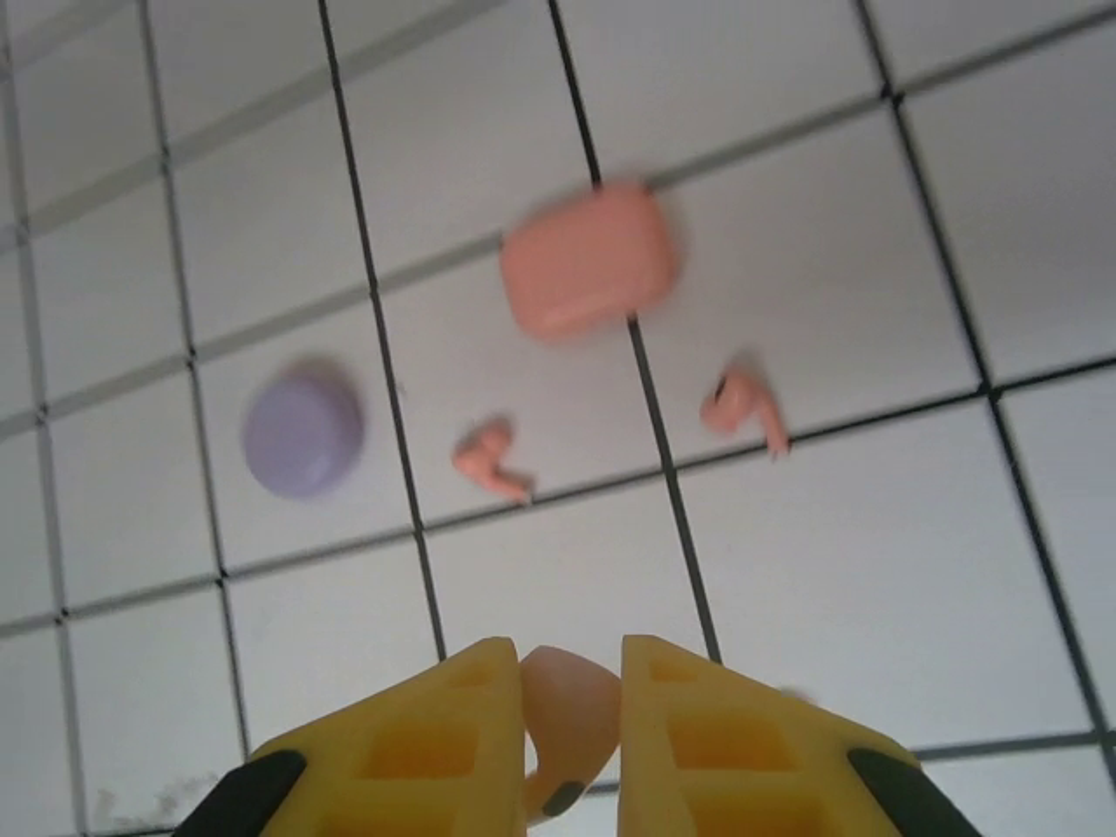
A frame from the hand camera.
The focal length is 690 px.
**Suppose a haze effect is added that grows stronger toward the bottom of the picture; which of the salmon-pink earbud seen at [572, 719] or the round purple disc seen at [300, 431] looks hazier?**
the salmon-pink earbud

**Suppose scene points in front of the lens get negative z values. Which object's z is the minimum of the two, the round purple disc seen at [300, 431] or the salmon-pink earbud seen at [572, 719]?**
the round purple disc

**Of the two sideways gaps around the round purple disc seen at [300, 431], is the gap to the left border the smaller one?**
yes

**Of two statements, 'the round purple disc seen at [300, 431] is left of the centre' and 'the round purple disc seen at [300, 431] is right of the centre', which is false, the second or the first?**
the second

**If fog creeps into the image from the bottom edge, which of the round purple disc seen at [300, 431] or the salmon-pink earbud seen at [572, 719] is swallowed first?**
the salmon-pink earbud

